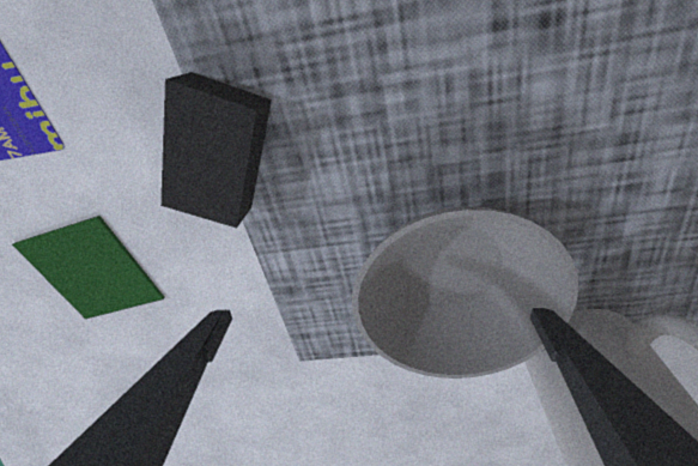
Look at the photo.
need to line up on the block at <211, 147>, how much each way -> left: 7.1 centimeters, up: 3.8 centimeters
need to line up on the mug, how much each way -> right: 13.1 centimeters, down: 6.4 centimeters
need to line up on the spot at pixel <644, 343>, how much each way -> right: 13.6 centimeters, down: 5.8 centimeters
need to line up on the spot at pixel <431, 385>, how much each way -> right: 4.0 centimeters, down: 14.3 centimeters
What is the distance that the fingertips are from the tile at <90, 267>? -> 19.3 centimeters
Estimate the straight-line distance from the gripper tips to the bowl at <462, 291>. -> 9.9 centimeters
